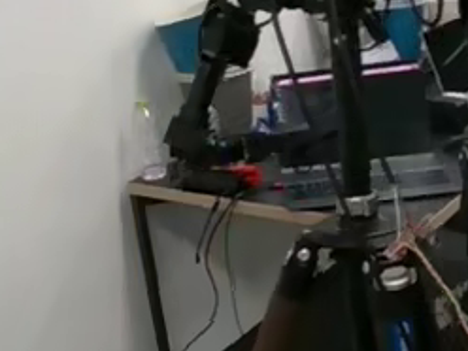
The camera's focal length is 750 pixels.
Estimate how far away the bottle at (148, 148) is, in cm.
186.6
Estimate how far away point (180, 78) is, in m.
1.94
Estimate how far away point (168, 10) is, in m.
1.89
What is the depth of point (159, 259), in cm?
201.4
